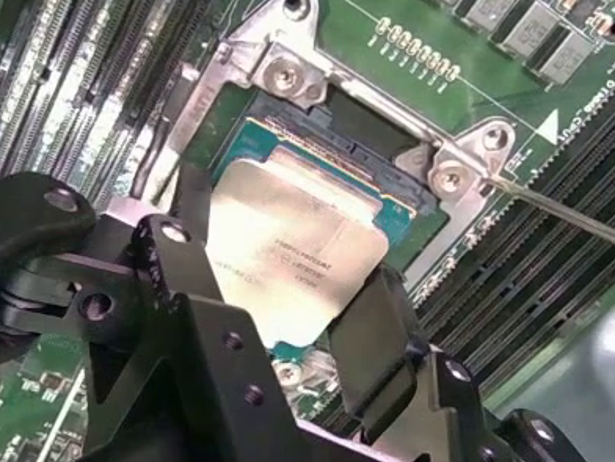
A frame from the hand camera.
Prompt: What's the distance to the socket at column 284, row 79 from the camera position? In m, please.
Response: 0.14 metres

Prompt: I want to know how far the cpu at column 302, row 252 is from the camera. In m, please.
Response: 0.15 metres

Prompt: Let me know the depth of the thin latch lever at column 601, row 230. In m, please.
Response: 0.12 metres

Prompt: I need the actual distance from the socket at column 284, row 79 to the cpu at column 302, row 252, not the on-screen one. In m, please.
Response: 0.04 metres

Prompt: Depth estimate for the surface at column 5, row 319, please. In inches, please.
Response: 4 inches

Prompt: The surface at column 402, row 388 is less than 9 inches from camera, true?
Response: Yes

